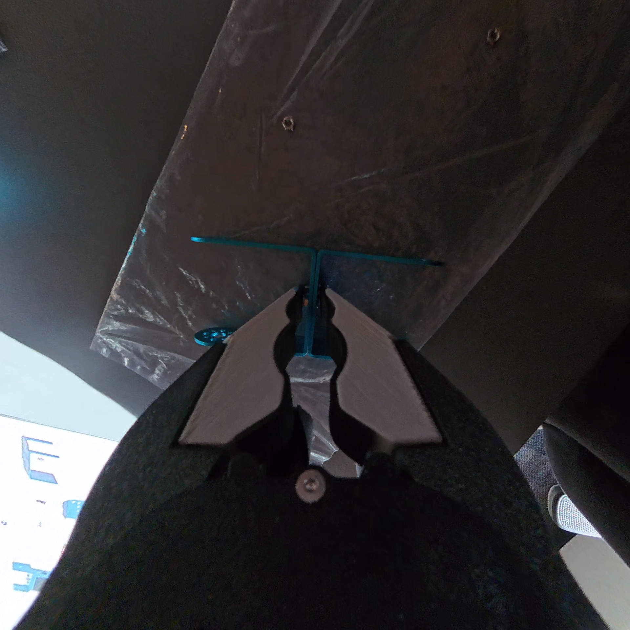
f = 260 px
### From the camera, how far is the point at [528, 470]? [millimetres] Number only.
1088

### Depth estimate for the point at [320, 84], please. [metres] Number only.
0.126

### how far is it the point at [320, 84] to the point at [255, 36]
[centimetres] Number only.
3.6

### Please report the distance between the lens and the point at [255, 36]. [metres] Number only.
0.122

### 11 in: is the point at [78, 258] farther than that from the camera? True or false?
False

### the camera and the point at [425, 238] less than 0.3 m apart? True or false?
True

